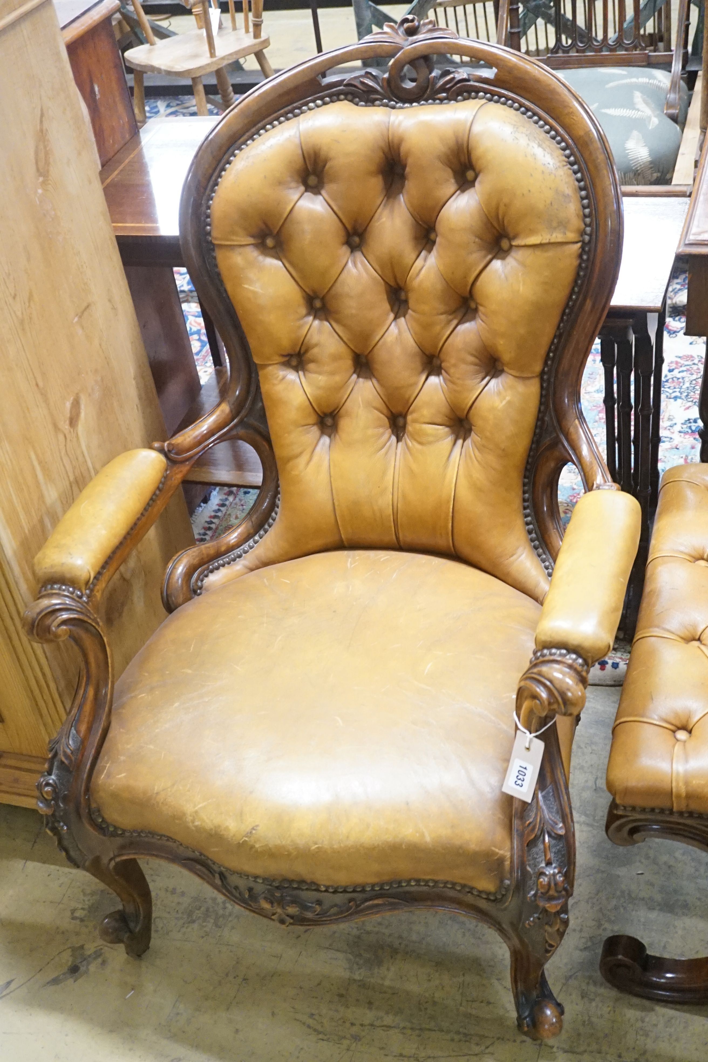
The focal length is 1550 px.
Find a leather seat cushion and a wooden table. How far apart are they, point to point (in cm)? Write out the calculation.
Leather seat cushion: pixel (327, 722), depth ≈ 176.2 cm
Wooden table: pixel (620, 339), depth ≈ 209.7 cm
Gap across the image ≈ 61.8 cm
Depth gap = 209.7 - 176.2 = 33.5 cm
Distance = sqrt(gap across the image^2 + depth gap^2) = sqrt(61.8^2 + 33.5^2) = 70.3 cm
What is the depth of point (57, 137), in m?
1.944
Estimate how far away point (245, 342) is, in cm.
200.2
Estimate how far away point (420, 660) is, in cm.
182.6
